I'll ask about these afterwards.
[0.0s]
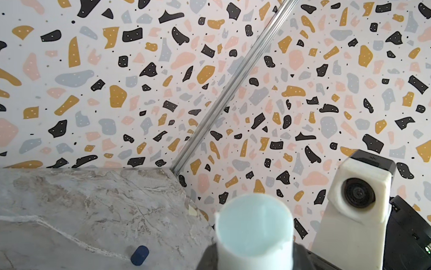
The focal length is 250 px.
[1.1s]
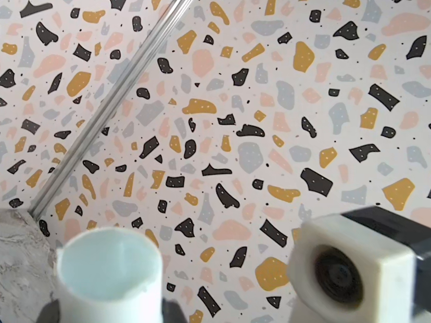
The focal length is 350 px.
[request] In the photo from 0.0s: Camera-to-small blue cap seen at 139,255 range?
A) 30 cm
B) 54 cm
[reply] B
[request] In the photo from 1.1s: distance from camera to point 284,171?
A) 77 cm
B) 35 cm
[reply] A
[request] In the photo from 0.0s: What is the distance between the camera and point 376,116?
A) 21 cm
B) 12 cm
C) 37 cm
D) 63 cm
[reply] D
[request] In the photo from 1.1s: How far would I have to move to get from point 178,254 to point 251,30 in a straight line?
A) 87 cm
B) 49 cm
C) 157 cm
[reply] B
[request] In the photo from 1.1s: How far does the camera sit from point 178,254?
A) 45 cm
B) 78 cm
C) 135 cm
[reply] B
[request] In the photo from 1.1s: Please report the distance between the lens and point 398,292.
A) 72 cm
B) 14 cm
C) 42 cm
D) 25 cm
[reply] B
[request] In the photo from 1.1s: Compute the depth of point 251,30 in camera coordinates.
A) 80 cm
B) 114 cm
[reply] A
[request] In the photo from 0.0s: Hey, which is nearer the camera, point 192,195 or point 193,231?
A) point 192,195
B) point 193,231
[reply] B
